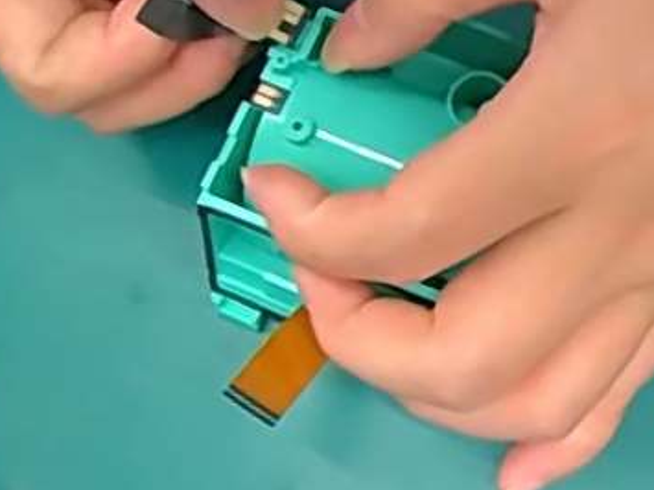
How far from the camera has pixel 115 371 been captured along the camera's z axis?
278 millimetres

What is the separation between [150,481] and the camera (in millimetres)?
271

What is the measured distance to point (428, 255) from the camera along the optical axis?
209 mm

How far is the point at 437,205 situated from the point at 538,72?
0.106ft

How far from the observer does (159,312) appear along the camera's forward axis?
0.924 ft

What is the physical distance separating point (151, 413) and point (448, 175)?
108 millimetres

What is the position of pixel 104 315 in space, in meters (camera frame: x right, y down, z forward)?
(-0.055, 0.018, 0.284)

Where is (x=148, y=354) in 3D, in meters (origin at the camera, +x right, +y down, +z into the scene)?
(-0.043, 0.027, 0.278)

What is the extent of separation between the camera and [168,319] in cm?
28.0

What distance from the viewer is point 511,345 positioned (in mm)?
210

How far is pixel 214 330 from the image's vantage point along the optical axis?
277 millimetres

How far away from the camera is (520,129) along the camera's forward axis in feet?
0.671

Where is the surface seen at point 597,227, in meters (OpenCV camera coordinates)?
(0.052, -0.003, 0.208)

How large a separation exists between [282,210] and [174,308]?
70 mm

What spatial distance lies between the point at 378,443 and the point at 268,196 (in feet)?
0.237

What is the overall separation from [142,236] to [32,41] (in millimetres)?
68

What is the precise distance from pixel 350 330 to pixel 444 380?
22mm

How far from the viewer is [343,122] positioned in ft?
0.806
